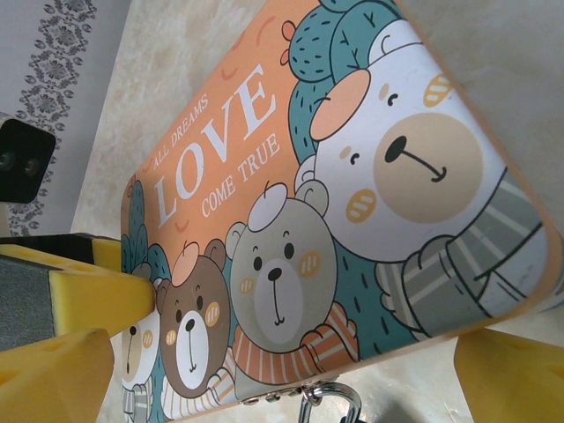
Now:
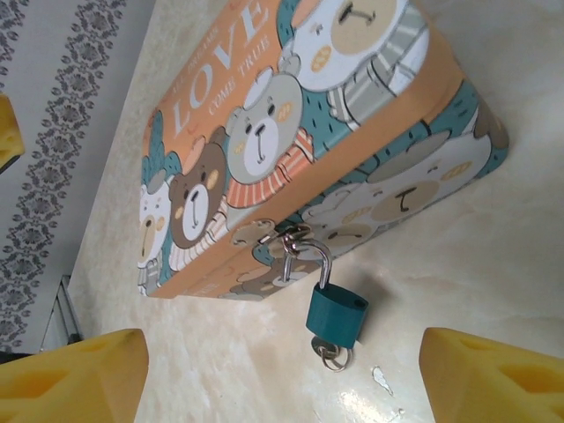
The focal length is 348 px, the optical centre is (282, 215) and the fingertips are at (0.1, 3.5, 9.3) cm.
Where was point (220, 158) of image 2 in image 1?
[221, 287]
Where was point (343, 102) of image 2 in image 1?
[402, 293]
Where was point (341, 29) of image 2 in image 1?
[390, 172]
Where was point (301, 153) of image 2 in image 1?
[340, 343]
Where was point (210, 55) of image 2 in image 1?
[199, 133]
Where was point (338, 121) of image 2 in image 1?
[397, 320]
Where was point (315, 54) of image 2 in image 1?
[352, 195]
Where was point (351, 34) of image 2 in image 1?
[407, 187]
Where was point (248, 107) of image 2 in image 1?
[255, 230]
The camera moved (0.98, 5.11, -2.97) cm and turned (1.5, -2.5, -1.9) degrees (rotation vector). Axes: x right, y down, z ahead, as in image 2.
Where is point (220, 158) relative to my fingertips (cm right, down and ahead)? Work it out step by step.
In image 1: (221, 287)
Lens distortion: small
Corrected for the turn = (221, 287) rotated by (-1.5, 2.5, 1.9) degrees = (234, 294)
Shift in y = 294 − 158 = 136 px
Pixels from centre = 294 − 215 = 79 px
Depth = (focal length × move down − pixels from centre × move ahead) ÷ shift = (348 × 5.11 − 79 × (-2.97)) ÷ 136 = (1778.28 − (-234.63)) ÷ 136 = 2012.91 ÷ 136 = 14.8 cm
Right of the camera = (x − centre x) × depth ÷ focal length = (220 − 282) × 14.8 ÷ 348 = -2.6 cm
Down from the camera = (y − centre y) × depth ÷ focal length = (158 − 215) × 14.8 ÷ 348 = -2.4 cm
Offset = (right, down, depth) − fingertips = (-2.6, -2.4, 14.8) − (0.1, 3.5, 9.3) = (-2.7, -5.9, 5.5) cm
Between the fingers? no
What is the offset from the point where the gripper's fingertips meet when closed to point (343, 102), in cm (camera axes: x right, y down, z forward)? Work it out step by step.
In image 1: (402, 293)
Lens distortion: small
Corrected for the turn = (402, 293) rotated by (-1.5, 2.5, 1.9) degrees = (417, 308)
Shift in y = 308 − 102 = 206 px
Pixels from centre = 308 − 215 = 93 px
Depth = (focal length × move down − pixels from centre × move ahead) ÷ shift = (348 × 5.11 − 93 × (-2.97)) ÷ 206 = (1778.28 − (-276.21)) ÷ 206 = 2054.49 ÷ 206 = 10.0 cm
Right of the camera = (x − centre x) × depth ÷ focal length = (343 − 282) × 10.0 ÷ 348 = 1.8 cm
Down from the camera = (y − centre y) × depth ÷ focal length = (102 − 215) × 10.0 ÷ 348 = -3.2 cm
Offset = (right, down, depth) − fingertips = (1.8, -3.2, 10.0) − (0.1, 3.5, 9.3) = (1.7, -6.7, 0.7) cm
Between the fingers? no
